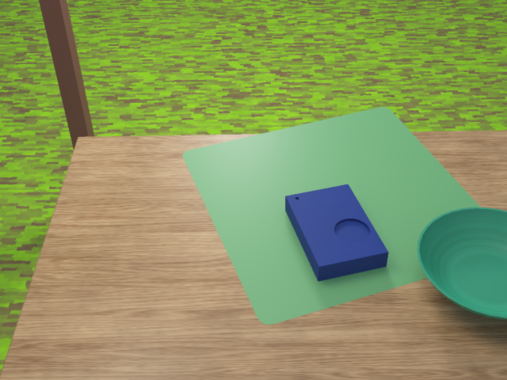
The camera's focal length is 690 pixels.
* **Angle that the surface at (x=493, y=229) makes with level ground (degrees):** 42
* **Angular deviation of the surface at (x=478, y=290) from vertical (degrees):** 90
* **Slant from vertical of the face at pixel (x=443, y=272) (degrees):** 62
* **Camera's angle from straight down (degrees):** 50
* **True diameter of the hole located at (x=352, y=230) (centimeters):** 5
